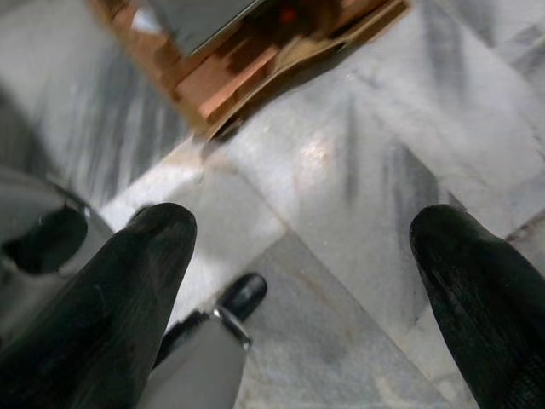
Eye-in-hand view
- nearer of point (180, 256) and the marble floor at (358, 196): Point (180, 256).
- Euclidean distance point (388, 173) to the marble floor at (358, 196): 83 millimeters.
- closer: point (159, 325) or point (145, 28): Point (159, 325).
